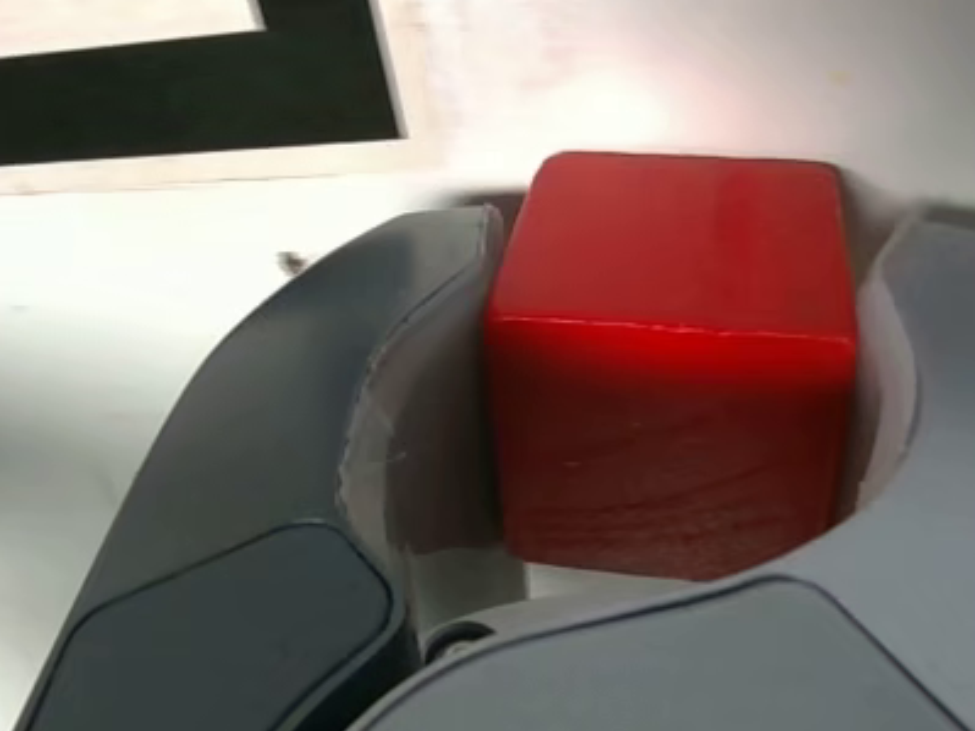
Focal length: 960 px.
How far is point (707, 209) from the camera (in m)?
0.121
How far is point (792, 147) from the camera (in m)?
0.132
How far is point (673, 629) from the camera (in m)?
0.061
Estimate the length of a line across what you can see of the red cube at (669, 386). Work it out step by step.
True span ~ 5.6 cm
Edges: (662, 575), (678, 157)
Apparent span = sqrt((678 - 662)**2 + (575 - 157)**2) = 418 px
